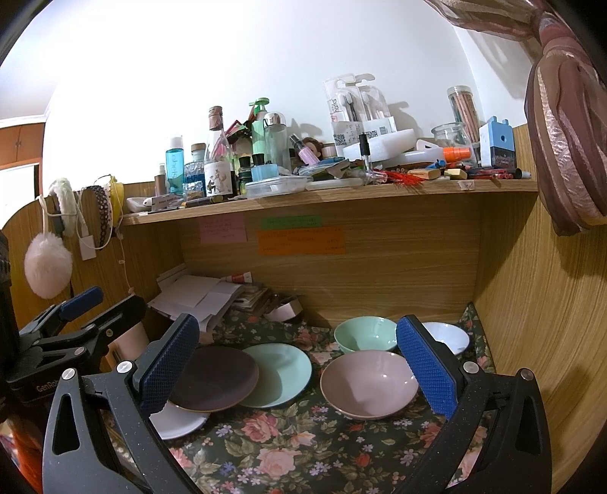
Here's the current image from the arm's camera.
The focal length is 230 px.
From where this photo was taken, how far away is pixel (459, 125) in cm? 26.7 cm
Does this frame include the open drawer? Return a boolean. false
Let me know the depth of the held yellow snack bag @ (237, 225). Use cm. not in frame
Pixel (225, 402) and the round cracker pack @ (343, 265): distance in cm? not in this picture
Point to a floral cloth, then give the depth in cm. (288, 448), 24.8 cm
